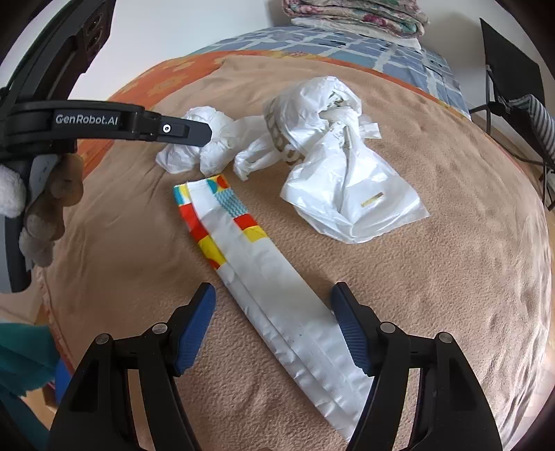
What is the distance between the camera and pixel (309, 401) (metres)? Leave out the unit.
0.088
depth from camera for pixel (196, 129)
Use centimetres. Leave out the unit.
12.9
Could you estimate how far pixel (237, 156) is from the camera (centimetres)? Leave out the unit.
13.7
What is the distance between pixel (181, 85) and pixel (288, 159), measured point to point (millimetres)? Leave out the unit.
359
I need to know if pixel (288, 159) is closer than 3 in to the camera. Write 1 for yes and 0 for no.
0
